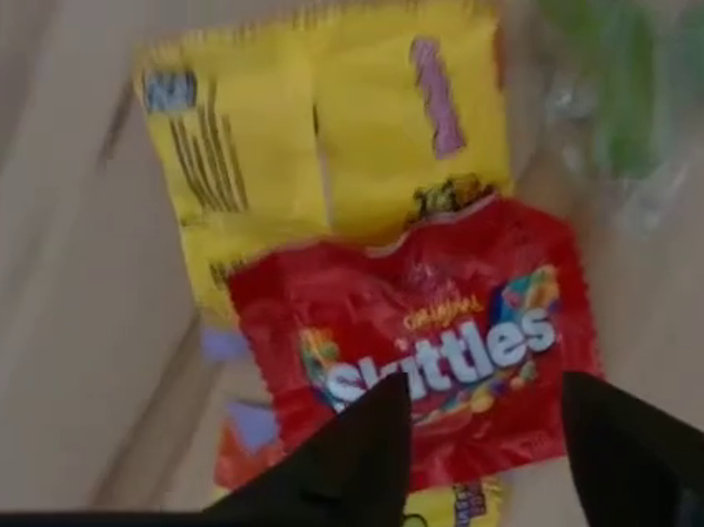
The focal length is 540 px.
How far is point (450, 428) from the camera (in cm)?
13.1
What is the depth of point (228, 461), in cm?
14.6
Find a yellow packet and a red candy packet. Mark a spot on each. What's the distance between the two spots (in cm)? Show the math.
Yellow packet: pixel (410, 93), depth ≈ 11.6 cm
Red candy packet: pixel (453, 308), depth ≈ 12.3 cm
Gap across the image ≈ 4.7 cm
Depth gap = 12.3 - 11.6 = 0.7 cm
Straight-line distance = sqrt(gap across the image^2 + depth gap^2) = sqrt(4.7^2 + 0.7^2) = 4.8 cm
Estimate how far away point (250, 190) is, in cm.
12.3
